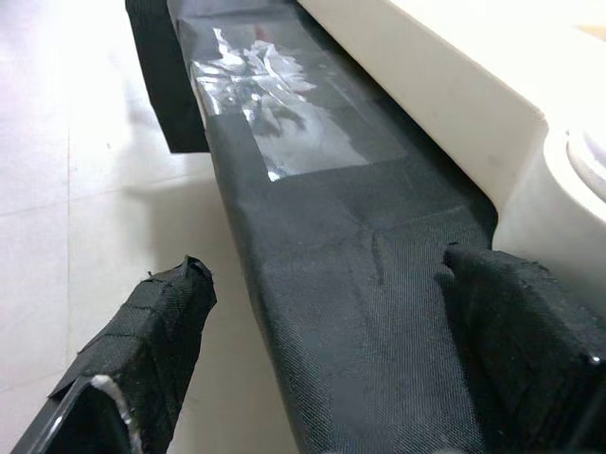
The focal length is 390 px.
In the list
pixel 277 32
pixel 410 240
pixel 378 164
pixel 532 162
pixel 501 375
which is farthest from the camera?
pixel 277 32

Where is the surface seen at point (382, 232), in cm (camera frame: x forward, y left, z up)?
(13.4, -2.6, -0.2)

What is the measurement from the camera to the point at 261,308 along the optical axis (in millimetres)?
117

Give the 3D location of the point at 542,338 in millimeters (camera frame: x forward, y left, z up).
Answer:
(66, -40, -19)

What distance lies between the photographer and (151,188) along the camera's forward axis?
91.7cm

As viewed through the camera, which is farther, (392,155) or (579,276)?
(392,155)

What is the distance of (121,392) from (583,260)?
0.322 feet

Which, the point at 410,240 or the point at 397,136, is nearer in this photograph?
the point at 410,240

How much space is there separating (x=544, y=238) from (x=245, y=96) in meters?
0.15

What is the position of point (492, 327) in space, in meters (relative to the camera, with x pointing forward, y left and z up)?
(0.081, -0.039, -0.021)

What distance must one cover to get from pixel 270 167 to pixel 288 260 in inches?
1.65

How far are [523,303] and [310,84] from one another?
0.590 feet

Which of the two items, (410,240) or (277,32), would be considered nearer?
(410,240)

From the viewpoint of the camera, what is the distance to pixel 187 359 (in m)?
0.09

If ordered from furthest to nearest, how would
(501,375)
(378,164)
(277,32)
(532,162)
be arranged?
(277,32) > (378,164) > (532,162) > (501,375)

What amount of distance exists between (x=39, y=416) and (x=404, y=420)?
0.07 m

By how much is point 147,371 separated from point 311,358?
0.05 metres

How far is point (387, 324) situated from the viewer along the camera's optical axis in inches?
4.23

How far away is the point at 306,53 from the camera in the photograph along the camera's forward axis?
225 millimetres

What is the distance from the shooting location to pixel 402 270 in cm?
12.0

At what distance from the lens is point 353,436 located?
0.09 m

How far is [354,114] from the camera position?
0.21 meters

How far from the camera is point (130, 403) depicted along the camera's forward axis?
63 mm
